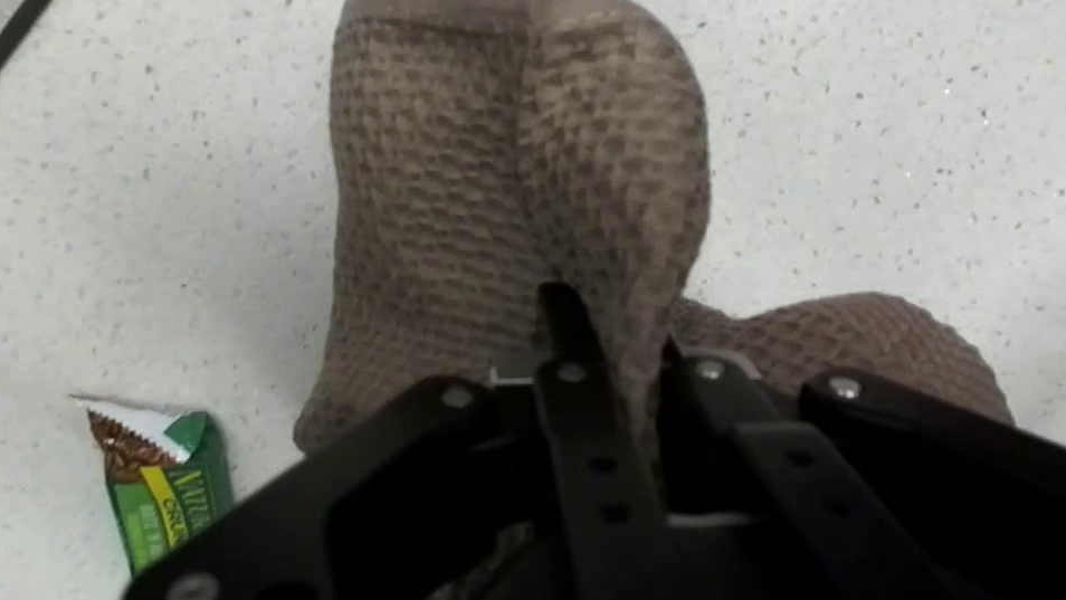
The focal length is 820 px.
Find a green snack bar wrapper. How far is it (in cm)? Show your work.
Location: (163, 450)
Endpoints: (106, 484), (222, 446)
Size in pixels = √((222 - 106)² + (484 - 446)²) = 122 px
Physical size ≈ 4.5 cm
Distance = focal length × physical size / size in pixels = 820 × 4.5 / 122 = 30.2 cm
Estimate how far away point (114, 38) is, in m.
0.28
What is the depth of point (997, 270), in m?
0.30
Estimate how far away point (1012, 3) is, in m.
0.27
